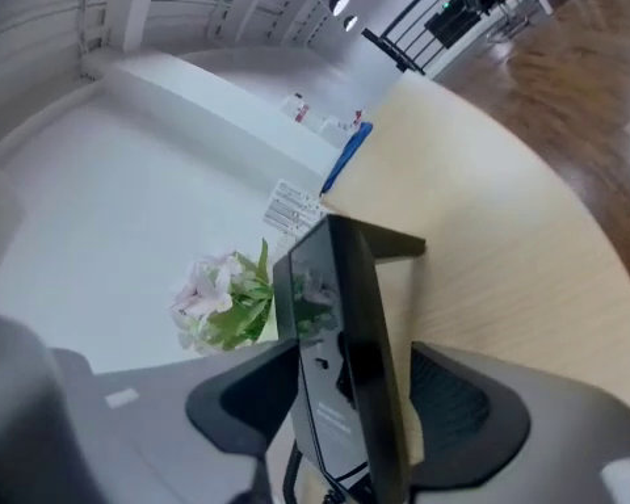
Operator: I want to know how far the spot at (x=378, y=79) is from the spot at (x=442, y=231). Measure in meters.
Robot: 5.595
Operator: Estimate how far from the lens the spot at (x=435, y=223) is. Measure in meters.
Robot: 0.167
Operator: the camera and the spot at (x=265, y=171) more than 0.8 meters apart?
Robot: yes
Operator: Note to self: check how much farther the spot at (x=442, y=231) is from the camera than the spot at (x=474, y=331). Measure in meters.
Robot: 0.056
Operator: Can you tell how far the spot at (x=378, y=79) is from the camera (meters)?
Robot: 3.668
